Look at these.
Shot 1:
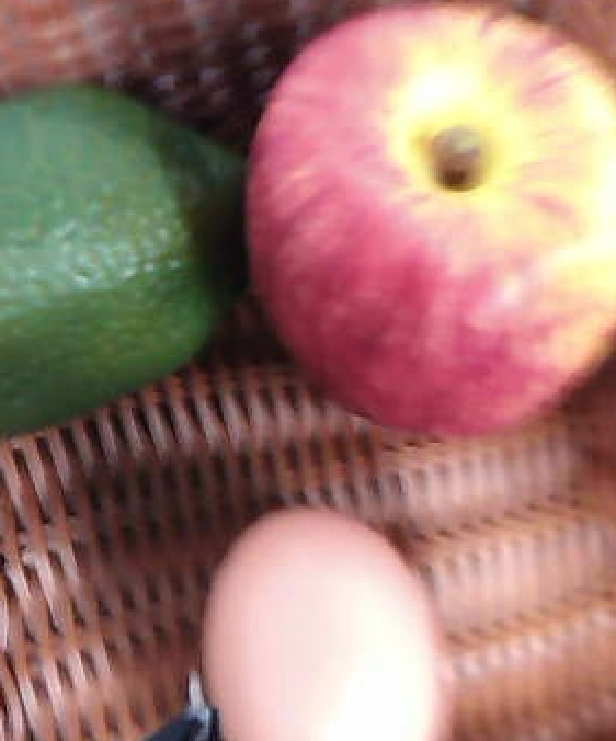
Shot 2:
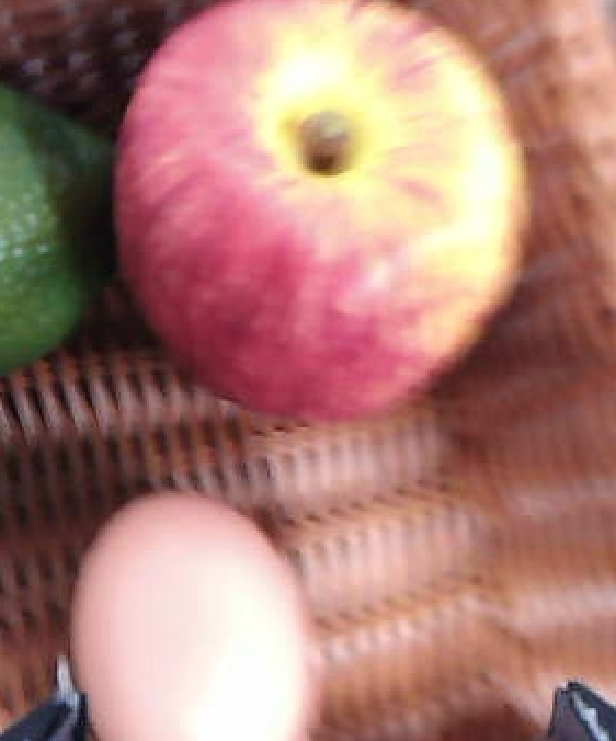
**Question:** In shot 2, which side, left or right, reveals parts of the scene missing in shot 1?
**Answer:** right

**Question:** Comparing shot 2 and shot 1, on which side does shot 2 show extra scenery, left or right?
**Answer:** right

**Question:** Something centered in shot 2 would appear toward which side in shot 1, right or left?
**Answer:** right

